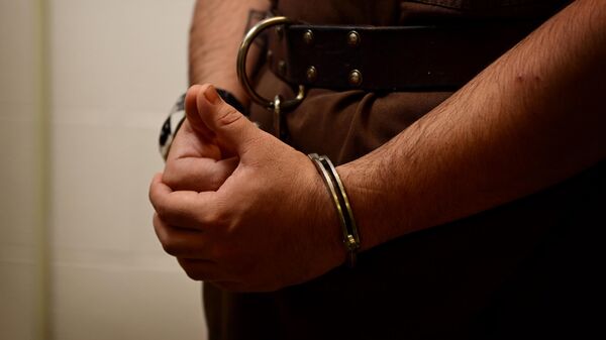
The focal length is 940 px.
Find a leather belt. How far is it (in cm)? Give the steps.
Location: (389, 53)
Endpoints: (268, 60), (538, 23)
Apparent size = sqrt((538 - 268)**2 + (60 - 23)**2) = 273 px
Actual size ~ 21.0 cm
Distance = focal length * actual size / apparent size = 940 * 21.0 / 273 = 72.3 cm
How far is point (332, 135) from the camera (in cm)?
76.1
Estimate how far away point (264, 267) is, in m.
0.686
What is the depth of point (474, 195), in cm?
67.0
